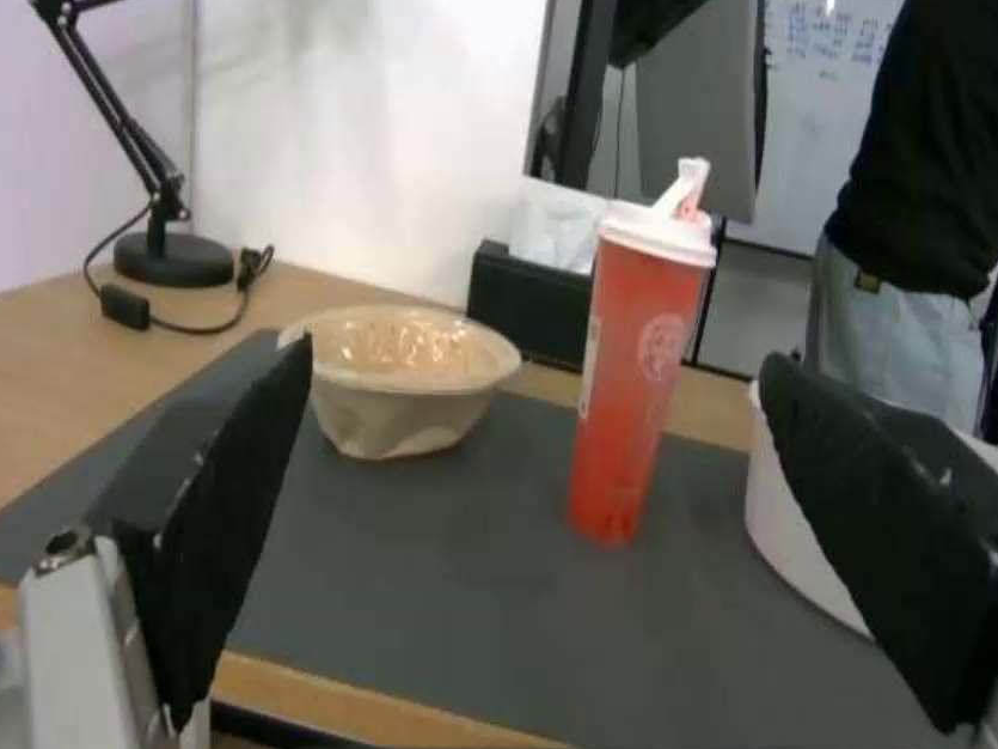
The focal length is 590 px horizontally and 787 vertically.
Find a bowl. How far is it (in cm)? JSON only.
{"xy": [377, 402], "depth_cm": 44.1}
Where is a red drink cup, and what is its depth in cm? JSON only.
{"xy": [655, 259], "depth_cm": 38.9}
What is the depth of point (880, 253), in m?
1.28
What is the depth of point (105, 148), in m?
0.94
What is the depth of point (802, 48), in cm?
280.1
